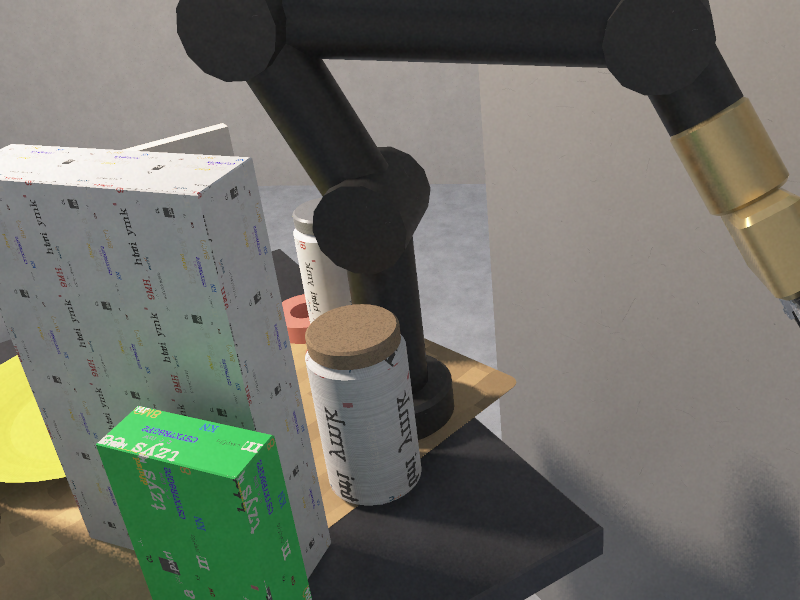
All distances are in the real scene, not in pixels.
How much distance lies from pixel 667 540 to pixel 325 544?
2.146 feet

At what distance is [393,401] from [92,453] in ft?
0.70

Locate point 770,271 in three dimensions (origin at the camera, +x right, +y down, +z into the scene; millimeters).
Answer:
(240, -18, 553)

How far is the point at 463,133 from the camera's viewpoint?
3.10m

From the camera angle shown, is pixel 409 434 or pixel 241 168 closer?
pixel 241 168

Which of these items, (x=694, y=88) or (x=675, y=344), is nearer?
(x=694, y=88)

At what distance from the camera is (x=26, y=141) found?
3.56 meters

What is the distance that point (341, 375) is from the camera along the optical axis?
587mm

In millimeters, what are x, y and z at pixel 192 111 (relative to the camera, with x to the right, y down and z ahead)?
(-804, -731, 3307)

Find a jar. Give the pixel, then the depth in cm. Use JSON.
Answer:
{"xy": [363, 403], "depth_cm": 59.6}

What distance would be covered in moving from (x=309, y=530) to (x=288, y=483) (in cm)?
5.4

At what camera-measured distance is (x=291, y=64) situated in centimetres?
58.7

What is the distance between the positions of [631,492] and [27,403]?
2.498 ft

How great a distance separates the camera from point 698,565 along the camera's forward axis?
1.07 metres

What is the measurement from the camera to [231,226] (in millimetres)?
464

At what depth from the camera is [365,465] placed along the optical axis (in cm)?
62.3

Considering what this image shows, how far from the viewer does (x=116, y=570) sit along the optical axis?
24.47 inches

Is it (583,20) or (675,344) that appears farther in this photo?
(675,344)
